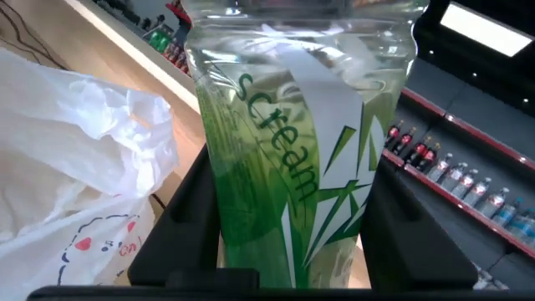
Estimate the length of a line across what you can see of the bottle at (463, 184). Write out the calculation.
Real size ≈ 20.9 cm
Endpoints: (455, 195), (475, 169)
Size in pixels = √((475 - 455)² + (195 - 169)²) = 33 px
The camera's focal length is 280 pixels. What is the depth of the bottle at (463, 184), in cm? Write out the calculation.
Depth = focal length · real size / size in pixels = 280 · 20.9 / 33 = 177.3 cm
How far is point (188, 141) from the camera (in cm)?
54.8
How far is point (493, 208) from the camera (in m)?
1.612
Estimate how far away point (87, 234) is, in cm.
21.1
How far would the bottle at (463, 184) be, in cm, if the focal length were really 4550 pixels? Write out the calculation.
Depth = focal length · real size / size in pixels = 4550 · 20.9 / 33 = 2881.7 cm
